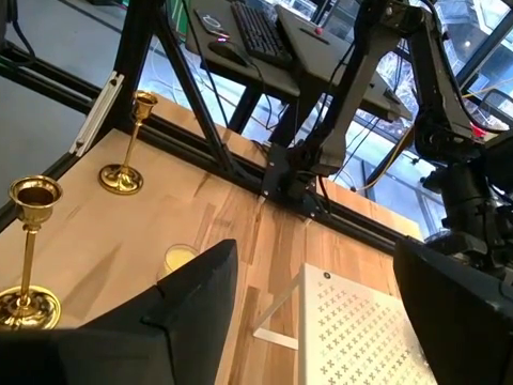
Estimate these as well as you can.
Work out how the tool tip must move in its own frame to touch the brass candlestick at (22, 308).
left 283 millimeters, down 177 millimeters, forward 189 millimeters

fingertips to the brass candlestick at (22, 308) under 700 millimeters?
yes

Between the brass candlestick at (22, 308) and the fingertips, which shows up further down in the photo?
the brass candlestick at (22, 308)

